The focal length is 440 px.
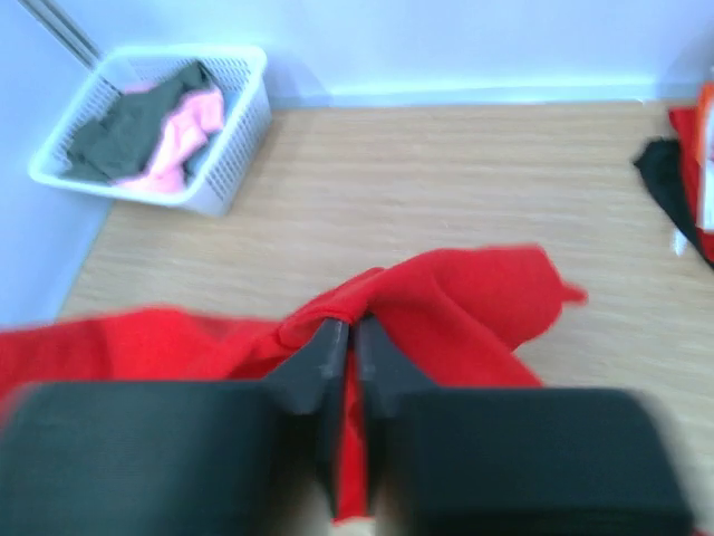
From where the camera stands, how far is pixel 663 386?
39.4cm

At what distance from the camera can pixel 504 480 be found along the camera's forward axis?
0.100ft

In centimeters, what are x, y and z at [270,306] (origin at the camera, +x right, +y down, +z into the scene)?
(-11.1, 4.9, 55.2)

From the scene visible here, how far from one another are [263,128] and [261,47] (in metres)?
0.116

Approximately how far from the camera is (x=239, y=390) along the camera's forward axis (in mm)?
35

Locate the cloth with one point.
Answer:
[469,302]

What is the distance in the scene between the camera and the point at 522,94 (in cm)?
57.3

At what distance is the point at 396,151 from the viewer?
59.5 cm

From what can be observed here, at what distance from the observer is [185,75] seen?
0.647 metres

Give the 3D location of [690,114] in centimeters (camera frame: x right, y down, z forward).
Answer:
(35.0, -16.2, 45.7)

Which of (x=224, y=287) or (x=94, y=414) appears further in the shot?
(x=224, y=287)

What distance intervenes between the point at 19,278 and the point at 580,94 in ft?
2.807

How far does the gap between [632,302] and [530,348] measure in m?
0.110

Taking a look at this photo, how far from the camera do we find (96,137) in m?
0.694

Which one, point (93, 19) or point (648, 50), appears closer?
point (648, 50)

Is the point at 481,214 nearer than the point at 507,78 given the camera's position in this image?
Yes

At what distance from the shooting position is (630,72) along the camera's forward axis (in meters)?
0.527

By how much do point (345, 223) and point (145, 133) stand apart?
32.2 cm
